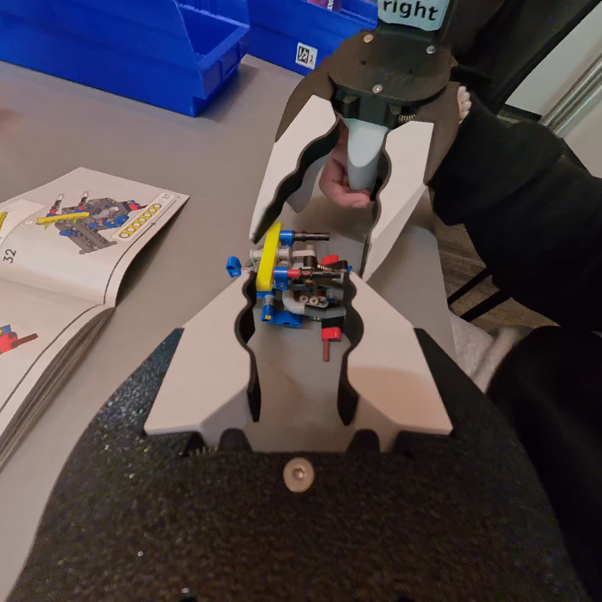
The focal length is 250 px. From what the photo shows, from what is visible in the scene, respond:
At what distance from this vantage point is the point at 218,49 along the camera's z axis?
0.32 metres

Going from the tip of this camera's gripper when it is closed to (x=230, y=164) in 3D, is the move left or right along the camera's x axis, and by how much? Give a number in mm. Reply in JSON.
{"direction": "left", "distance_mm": 80}

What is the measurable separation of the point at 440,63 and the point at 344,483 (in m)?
0.22

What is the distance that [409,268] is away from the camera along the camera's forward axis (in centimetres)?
25.8

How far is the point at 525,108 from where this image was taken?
2908 mm

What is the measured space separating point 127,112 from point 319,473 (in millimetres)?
417

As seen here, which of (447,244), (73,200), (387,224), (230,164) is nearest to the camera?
(387,224)

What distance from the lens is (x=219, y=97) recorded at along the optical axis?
36.0 centimetres

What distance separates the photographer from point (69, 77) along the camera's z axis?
30.5 cm

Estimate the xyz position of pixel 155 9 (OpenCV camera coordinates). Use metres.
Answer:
(-0.136, -0.273, 0.236)

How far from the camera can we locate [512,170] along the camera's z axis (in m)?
0.22

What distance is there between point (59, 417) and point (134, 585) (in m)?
0.15

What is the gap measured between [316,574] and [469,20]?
1.08m

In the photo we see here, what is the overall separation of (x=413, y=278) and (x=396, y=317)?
0.17 meters

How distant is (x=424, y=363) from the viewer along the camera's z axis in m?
0.08

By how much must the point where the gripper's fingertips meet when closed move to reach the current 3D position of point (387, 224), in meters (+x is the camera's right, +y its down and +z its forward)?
(0.047, -0.028, -0.014)

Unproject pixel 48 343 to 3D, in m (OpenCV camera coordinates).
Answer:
(-0.145, 0.024, 0.145)

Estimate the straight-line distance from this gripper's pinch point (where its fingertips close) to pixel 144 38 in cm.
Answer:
31.8

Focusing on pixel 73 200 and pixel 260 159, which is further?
pixel 260 159

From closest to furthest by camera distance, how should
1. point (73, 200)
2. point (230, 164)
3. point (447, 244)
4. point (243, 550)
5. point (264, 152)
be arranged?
point (243, 550) → point (73, 200) → point (230, 164) → point (264, 152) → point (447, 244)

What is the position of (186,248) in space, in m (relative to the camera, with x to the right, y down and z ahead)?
(-0.099, -0.045, 0.218)

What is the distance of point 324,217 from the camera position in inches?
10.75

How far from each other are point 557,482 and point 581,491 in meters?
0.01

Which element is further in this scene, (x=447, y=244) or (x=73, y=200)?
(x=447, y=244)

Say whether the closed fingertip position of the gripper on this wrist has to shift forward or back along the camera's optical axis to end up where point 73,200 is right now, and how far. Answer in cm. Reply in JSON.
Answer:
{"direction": "forward", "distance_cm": 5.6}

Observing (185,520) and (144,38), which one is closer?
(185,520)

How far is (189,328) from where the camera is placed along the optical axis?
9.3 cm
